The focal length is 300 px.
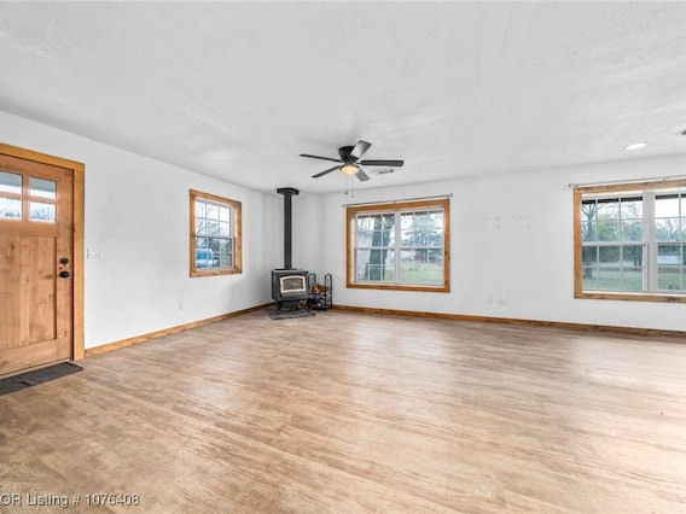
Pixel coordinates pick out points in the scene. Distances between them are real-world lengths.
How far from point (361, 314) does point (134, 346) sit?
3.57 m

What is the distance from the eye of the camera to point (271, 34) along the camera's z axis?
181 centimetres

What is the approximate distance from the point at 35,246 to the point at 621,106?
5.72m

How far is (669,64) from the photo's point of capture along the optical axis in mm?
2121

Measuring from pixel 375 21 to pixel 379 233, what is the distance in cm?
439

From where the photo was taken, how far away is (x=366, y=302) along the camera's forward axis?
5899 millimetres

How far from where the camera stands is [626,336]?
412cm

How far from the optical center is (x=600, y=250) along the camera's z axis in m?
4.51

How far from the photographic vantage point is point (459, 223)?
205 inches

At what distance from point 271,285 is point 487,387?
479 cm

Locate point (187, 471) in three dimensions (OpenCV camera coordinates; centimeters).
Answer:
(-84, 116, 159)

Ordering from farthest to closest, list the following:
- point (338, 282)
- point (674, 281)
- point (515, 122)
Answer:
1. point (338, 282)
2. point (674, 281)
3. point (515, 122)

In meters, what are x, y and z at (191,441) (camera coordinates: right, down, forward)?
(-0.95, 1.15, 1.84)

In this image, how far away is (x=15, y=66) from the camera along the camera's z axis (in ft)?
6.83

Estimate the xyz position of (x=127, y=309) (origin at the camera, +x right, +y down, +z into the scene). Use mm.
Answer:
(-2712, 662, 3691)

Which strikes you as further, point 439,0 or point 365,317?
point 365,317

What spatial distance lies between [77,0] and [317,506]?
286 centimetres

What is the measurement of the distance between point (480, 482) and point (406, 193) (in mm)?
4710

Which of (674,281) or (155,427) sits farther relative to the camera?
(674,281)

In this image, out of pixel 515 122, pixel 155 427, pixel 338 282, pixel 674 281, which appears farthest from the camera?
pixel 338 282

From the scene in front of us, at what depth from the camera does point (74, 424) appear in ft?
6.54

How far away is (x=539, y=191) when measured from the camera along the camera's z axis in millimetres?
4709

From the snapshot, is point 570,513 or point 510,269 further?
point 510,269
